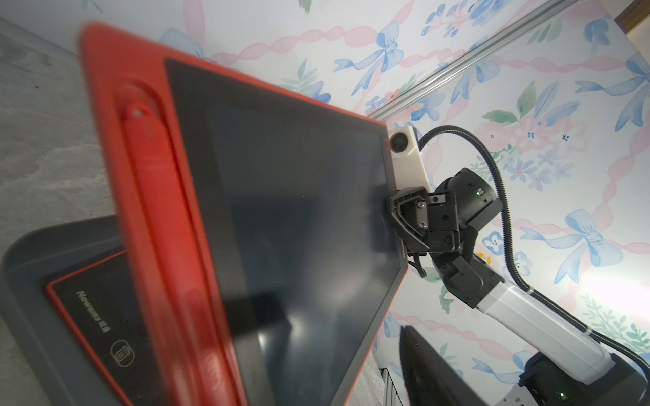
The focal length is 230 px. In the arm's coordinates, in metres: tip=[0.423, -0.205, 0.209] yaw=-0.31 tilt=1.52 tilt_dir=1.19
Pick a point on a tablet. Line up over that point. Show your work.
Tablet: at (251, 175)
Going straight down, the gripper lands at: (304, 341)
Offset right in the picture ≈ -0.062 m
Offset up in the picture ≈ 0.021 m
Picture right, in the arm's axes = (cos(yaw), sin(yaw)) = (cos(-0.31), sin(-0.31)) = (0.952, -0.305)
Picture up, in the arm's axes = (-sin(yaw), cos(yaw)) = (0.305, 0.952)
Move = offset right × picture right + offset up × picture up = -0.062 × (0.952, -0.305) + 0.021 × (0.305, 0.952) = (-0.053, 0.039) m
Target = tip + move = (0.423, -0.205) + (-0.053, 0.039) = (0.370, -0.166) m
Distance to move = √((-0.053)² + 0.039²) = 0.066 m
Lined up already (within 0.02 m)? 0.066 ≥ 0.02, so no
